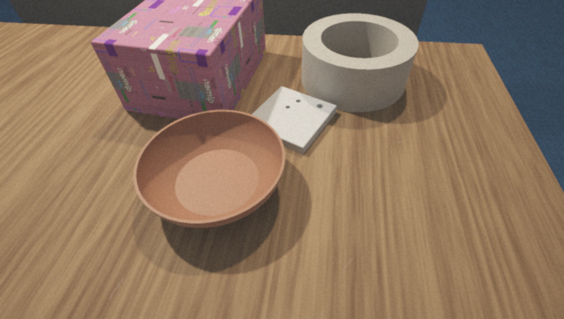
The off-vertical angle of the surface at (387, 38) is 0 deg.
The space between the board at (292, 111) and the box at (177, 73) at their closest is 1.9 cm.
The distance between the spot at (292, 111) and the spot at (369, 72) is 7.7 cm.
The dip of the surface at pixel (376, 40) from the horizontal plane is 90 deg.
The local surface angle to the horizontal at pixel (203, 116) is 78 deg.
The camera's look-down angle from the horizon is 48 deg.
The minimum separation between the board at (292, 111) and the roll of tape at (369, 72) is 0.4 cm.
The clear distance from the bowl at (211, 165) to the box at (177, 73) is 1.5 cm.
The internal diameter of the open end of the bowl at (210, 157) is 10.5 cm.
